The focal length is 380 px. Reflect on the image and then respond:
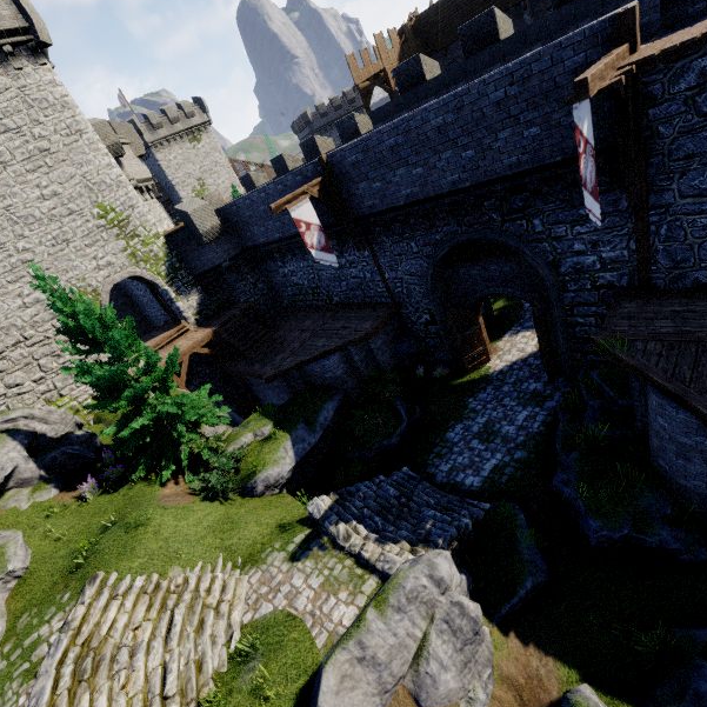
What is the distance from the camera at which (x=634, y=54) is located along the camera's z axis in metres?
7.90

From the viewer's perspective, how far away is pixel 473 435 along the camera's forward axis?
14200mm

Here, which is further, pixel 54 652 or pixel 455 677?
pixel 54 652

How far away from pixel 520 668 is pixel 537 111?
524 inches

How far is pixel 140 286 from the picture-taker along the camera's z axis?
23520mm

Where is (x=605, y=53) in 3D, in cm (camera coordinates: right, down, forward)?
(562, -669, 849)

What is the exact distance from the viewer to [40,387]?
17.0 m

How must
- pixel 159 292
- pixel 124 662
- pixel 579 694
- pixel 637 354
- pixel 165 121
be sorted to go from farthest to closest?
pixel 165 121
pixel 159 292
pixel 637 354
pixel 124 662
pixel 579 694

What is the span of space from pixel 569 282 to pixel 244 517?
13.1 metres

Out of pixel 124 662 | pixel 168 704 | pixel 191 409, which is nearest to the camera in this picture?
pixel 168 704

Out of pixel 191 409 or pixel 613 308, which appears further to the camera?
pixel 191 409

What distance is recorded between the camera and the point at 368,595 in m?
8.58

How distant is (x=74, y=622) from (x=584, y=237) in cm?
1692

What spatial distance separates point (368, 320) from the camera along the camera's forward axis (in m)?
17.8

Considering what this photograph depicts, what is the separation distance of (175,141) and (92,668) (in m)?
58.0

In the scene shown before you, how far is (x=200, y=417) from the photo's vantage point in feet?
44.9

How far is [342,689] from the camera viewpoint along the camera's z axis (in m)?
6.72

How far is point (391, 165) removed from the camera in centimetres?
1342

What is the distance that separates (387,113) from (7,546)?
20.1m

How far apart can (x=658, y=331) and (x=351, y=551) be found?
9.76 meters

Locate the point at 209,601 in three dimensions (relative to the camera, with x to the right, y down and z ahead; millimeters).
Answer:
(-3667, 6343, 9533)

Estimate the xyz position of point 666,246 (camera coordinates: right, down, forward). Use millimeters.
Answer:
(8565, -2928, 10335)

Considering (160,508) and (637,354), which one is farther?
(160,508)
